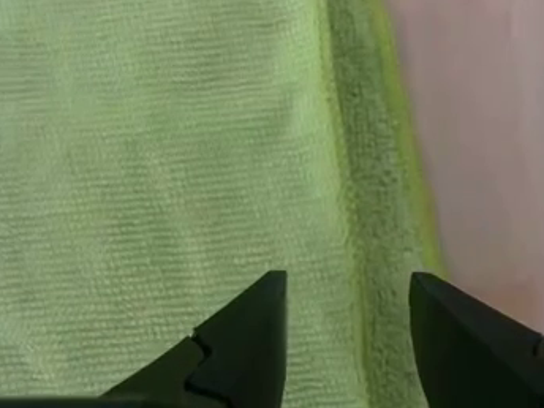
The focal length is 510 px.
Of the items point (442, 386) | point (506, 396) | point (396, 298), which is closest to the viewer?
point (506, 396)

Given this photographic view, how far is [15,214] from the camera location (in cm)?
13.1

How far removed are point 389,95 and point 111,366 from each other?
97mm

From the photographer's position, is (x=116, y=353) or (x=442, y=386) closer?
(x=442, y=386)

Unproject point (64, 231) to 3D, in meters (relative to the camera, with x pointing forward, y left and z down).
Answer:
(0.130, 0.051, 0.007)

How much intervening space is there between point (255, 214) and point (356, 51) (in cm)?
5.1

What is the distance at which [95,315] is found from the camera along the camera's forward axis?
12.7 cm

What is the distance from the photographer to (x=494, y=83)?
0.133 m

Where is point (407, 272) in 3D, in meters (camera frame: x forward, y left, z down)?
(0.127, -0.034, 0.017)

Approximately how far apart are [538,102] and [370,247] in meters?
0.060

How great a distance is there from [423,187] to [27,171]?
0.100m

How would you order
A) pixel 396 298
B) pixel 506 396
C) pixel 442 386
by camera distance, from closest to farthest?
pixel 506 396 → pixel 442 386 → pixel 396 298

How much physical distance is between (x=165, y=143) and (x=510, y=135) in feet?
0.294

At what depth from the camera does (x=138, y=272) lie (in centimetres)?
12.8

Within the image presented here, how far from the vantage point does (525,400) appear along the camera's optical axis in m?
0.059

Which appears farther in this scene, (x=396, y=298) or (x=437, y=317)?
(x=396, y=298)

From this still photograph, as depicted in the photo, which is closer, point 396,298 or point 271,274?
point 271,274

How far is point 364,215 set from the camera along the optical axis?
0.128 m

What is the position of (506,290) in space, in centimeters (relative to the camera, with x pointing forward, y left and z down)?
(12.6, -6.0, 2.2)

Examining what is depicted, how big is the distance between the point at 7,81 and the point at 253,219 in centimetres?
7.3

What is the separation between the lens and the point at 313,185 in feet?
0.426

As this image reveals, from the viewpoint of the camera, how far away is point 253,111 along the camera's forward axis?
13.3 cm

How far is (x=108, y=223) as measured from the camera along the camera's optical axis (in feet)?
0.426
